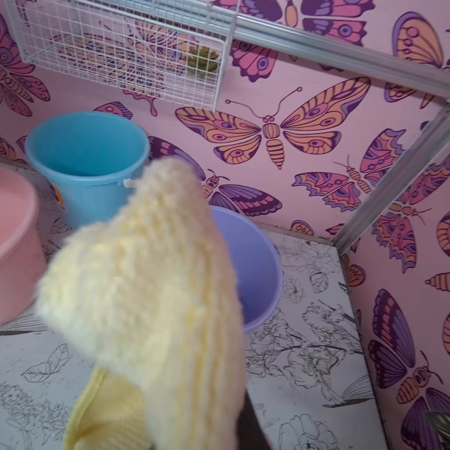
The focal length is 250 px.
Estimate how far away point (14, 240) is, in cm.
33.3
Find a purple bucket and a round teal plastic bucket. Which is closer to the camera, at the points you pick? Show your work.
Purple bucket: pixel (251, 249), depth ≈ 44.4 cm
Round teal plastic bucket: pixel (86, 149), depth ≈ 56.4 cm
Compare the depths: 44.4 < 56.4
Closer: purple bucket
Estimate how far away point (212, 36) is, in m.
0.425
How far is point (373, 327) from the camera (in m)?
0.556
